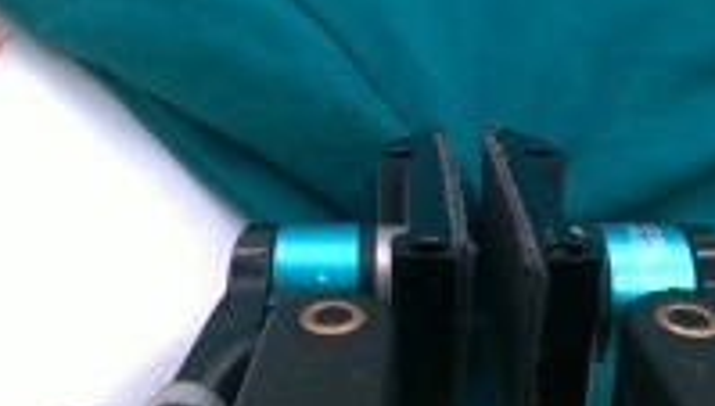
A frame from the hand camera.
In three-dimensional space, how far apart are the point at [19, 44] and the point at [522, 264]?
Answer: roughly 9.7 cm
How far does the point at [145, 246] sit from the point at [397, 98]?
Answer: roughly 4.4 cm
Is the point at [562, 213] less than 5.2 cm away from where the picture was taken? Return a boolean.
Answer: false
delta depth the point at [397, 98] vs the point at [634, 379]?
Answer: roughly 4.3 cm
